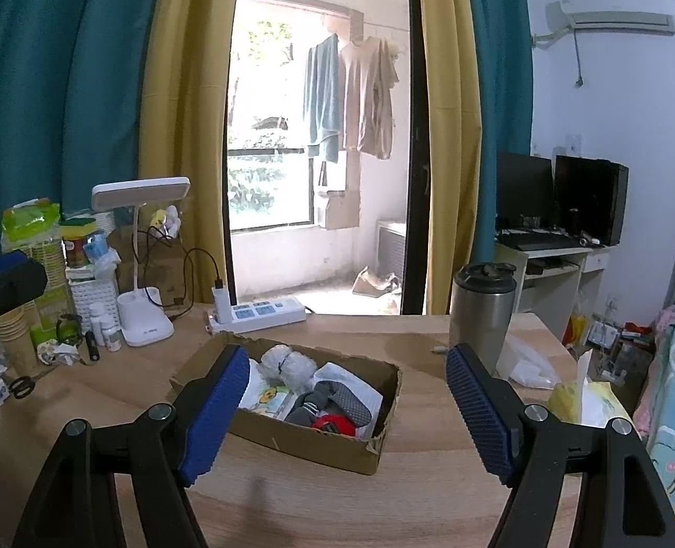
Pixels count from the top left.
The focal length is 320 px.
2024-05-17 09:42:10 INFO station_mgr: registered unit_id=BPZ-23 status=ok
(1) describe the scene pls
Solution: A wooden table with an open cardboard box of small items, a white lamp, a power strip and a metal tumbler, with two black and blue grippers in the foreground and a doorway with hanging clothes behind.
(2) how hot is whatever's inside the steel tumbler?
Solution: Can't tell, a photo doesn't show temperature and the lid is on.
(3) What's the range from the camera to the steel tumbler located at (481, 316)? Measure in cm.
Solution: 37.6 cm.
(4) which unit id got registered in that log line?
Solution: The registered unit id is BPZ-23.
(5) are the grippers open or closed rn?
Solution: They look open, with a wide gap between the blue pads in view.
